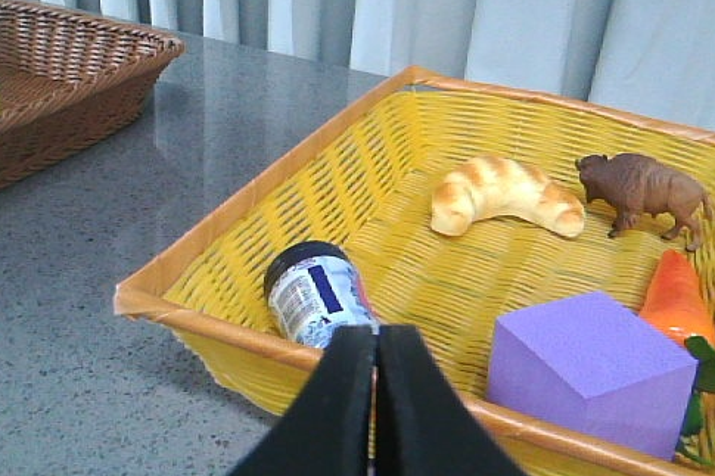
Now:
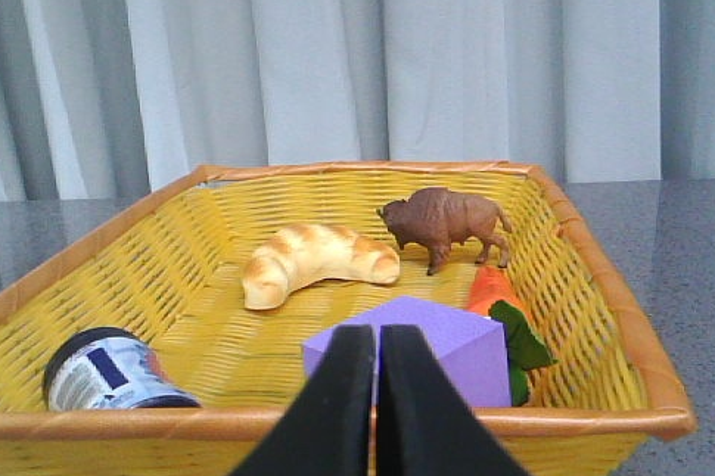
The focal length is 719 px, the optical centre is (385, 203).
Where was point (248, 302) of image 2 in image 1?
[434, 224]
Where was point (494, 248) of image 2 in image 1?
[686, 229]
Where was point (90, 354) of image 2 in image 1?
[311, 269]
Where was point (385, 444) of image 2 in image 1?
on the gripper
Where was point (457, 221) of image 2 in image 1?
[657, 197]
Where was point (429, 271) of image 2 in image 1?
[611, 234]
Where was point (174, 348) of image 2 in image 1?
[363, 252]
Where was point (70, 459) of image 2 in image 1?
[294, 375]
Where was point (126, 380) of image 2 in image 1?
[340, 307]
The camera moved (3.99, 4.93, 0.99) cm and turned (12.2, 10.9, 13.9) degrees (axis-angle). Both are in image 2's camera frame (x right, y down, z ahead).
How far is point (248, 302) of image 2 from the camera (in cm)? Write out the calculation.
Match in image 1: (434, 224)
Lens distortion: small
With the camera's turn undone = (434, 224) rotated by (-12.2, -10.9, -13.9) degrees = (320, 384)
Disparity in y = 384 − 302 = 82 px
Pixels from centre = 384 − 203 = 181 px
Depth = (focal length × move down − pixels from centre × move ahead) ÷ disparity = (719 × 4.93 − 181 × 0.99) ÷ 82 = (3544.67 − 179.19) ÷ 82 = 3365.48 ÷ 82 = 41.0 cm
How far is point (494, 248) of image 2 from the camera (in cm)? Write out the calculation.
Match in image 1: (686, 229)
Lens distortion: small
With the camera's turn undone = (686, 229) rotated by (-12.2, -10.9, -13.9) degrees = (556, 323)
Disparity in y = 323 − 248 = 75 px
Pixels from centre = 323 − 203 = 120 px
Depth = (focal length × move down − pixels from centre × move ahead) ÷ disparity = (719 × 4.93 − 120 × 0.99) ÷ 75 = (3544.67 − 118.8) ÷ 75 = 3425.87 ÷ 75 = 45.7 cm
